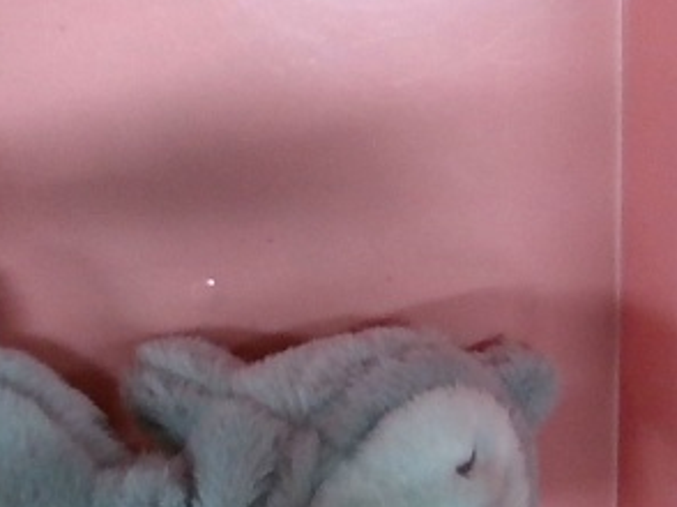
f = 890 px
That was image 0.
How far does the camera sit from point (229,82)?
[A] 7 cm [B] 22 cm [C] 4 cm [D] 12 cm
B
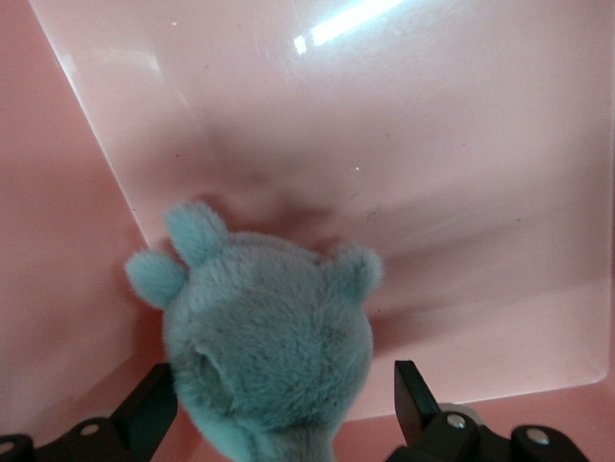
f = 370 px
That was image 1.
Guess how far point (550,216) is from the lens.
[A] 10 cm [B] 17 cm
B
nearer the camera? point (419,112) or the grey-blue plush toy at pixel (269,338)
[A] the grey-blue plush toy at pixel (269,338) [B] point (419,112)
A
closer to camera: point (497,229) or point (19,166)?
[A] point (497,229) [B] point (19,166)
B
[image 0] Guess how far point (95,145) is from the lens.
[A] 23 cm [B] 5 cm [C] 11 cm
A
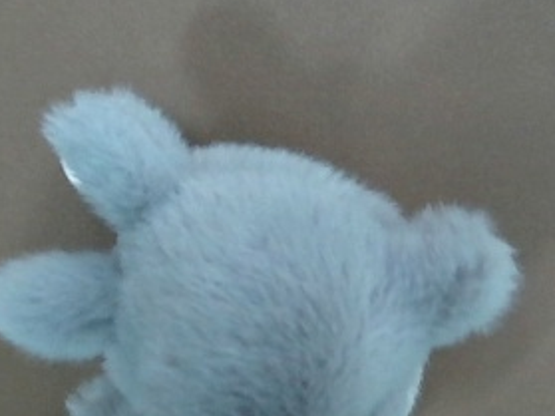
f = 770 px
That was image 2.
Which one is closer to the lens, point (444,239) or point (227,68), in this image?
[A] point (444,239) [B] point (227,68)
A
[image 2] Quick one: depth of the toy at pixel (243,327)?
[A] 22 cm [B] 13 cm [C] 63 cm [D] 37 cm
B
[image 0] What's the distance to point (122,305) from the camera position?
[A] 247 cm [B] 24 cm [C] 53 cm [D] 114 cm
B
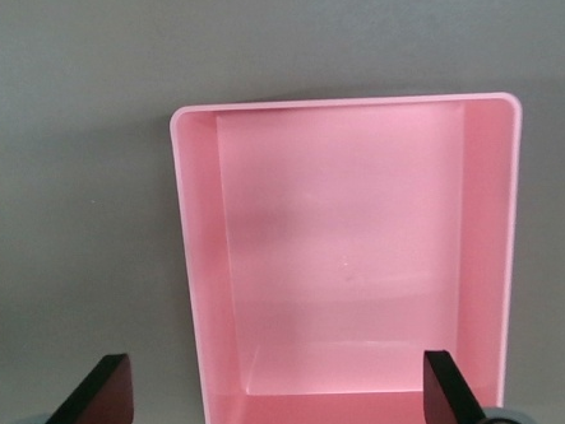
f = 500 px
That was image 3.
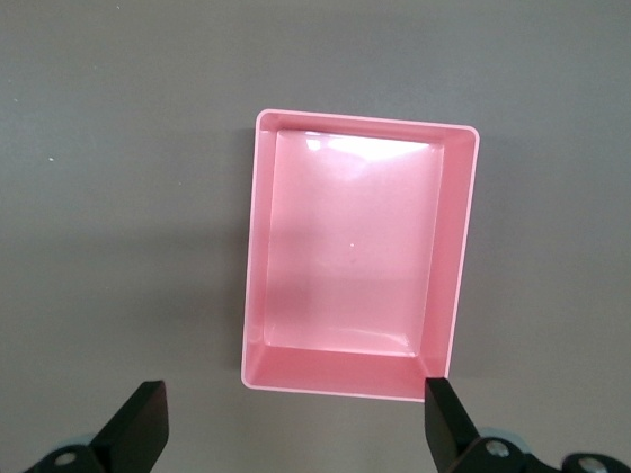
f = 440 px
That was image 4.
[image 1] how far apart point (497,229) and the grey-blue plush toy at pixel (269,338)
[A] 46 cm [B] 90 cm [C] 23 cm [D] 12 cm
D
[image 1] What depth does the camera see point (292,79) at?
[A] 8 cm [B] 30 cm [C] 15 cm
C
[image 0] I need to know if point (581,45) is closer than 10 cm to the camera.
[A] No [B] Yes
A
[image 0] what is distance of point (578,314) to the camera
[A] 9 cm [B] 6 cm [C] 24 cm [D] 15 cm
C
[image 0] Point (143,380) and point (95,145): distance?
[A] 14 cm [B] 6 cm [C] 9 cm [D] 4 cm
B
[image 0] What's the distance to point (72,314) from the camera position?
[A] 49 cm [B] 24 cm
B
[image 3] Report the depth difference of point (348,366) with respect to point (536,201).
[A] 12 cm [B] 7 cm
B
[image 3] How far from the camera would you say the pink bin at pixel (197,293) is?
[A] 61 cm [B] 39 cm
B
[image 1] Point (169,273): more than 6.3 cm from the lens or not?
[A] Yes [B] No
A
